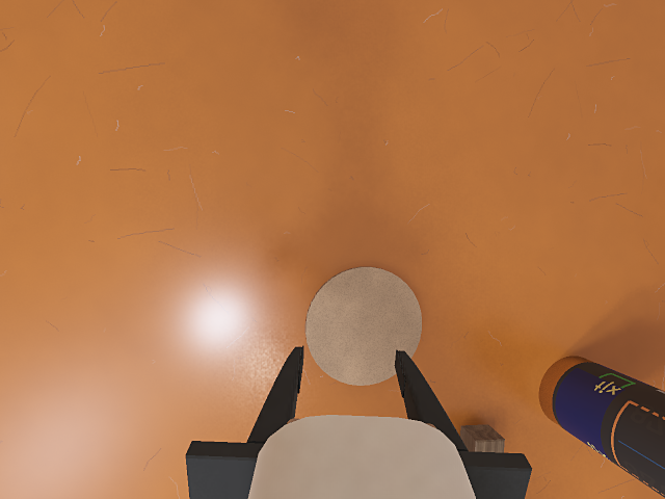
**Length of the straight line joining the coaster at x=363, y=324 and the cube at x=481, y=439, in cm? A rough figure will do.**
12 centimeters

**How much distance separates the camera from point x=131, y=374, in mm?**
265 millimeters

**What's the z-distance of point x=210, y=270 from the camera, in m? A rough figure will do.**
0.27 meters

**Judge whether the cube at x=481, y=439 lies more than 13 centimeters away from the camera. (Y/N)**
Y

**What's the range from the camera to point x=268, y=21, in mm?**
266 millimeters

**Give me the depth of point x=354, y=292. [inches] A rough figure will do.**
11 inches

